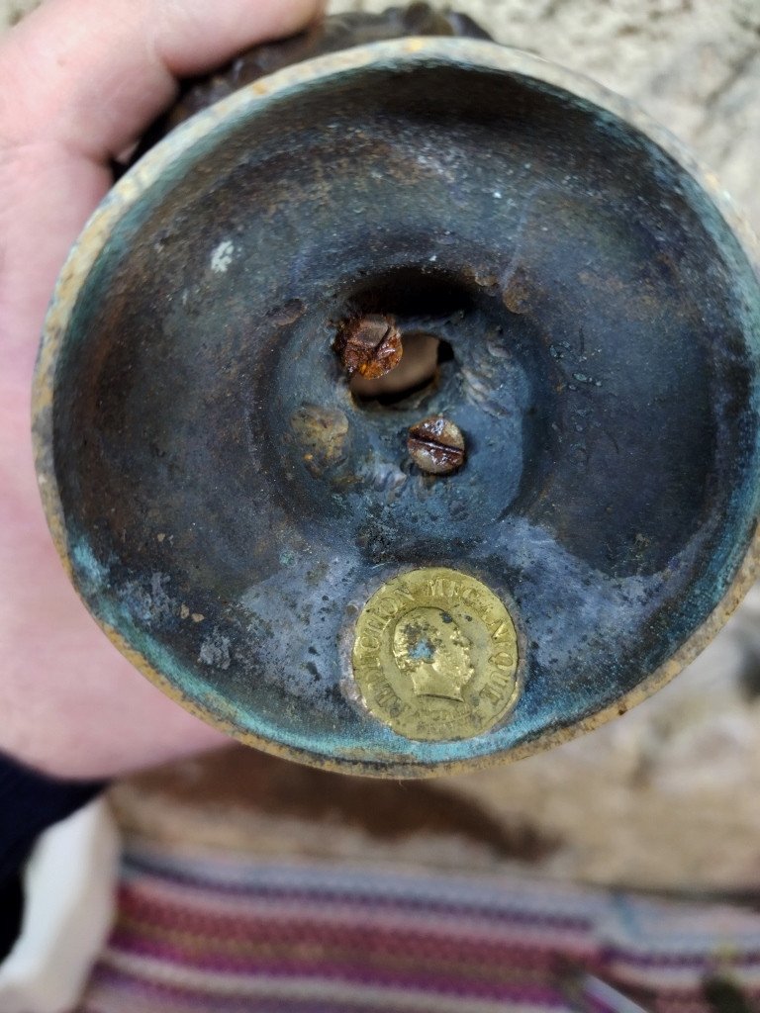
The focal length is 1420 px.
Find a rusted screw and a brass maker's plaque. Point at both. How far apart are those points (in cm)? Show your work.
Rusted screw: at (369, 345), depth ≈ 15.2 cm
Brass maker's plaque: at (436, 655), depth ≈ 14.9 cm
Offset in the image plane ≈ 3.3 cm
Depth offset = 15.2 - 14.9 = 0.3 cm
Straight-line distance = sqrt(offset in the image plane^2 + depth offset^2) = sqrt(3.3^2 + 0.3^2) = 3.3 cm
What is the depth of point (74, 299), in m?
0.13
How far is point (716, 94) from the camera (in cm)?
20.6
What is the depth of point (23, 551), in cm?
18.7
